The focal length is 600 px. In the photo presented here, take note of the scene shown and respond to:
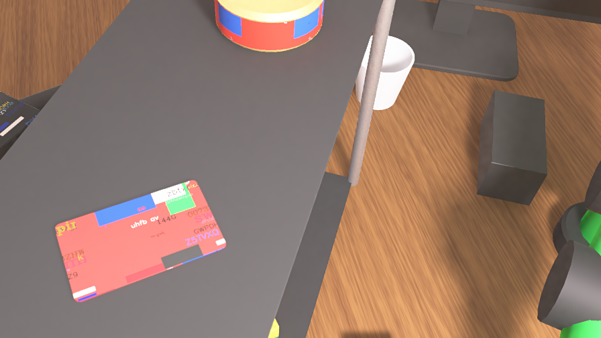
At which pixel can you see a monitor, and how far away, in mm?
[477, 37], 976 mm

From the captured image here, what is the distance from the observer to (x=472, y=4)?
92.3 centimetres

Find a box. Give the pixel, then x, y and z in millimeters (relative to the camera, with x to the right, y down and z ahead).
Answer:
(512,148), at (264, -25, 746)

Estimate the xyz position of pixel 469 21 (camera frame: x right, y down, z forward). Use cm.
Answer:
(26.9, -23.6, 95.7)

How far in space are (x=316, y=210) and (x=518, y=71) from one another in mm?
418

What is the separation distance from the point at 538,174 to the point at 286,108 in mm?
430

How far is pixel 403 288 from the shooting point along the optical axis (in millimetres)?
686

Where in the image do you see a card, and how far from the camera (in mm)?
[137, 239], 345 mm

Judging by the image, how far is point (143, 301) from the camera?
32.2 cm

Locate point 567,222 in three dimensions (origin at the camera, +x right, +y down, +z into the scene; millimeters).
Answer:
(317, 64, 715)

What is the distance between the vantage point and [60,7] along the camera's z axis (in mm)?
983

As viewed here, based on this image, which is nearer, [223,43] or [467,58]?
[223,43]

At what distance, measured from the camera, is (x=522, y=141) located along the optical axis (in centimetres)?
75.5

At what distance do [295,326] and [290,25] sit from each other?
1.121 ft

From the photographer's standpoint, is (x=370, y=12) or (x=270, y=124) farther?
(x=370, y=12)

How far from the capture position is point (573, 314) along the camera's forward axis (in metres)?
0.465

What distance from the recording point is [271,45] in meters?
0.449

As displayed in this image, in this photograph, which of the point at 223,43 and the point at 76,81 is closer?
the point at 76,81

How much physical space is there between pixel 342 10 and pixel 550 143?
1.575 ft

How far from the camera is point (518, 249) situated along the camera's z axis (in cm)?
72.9
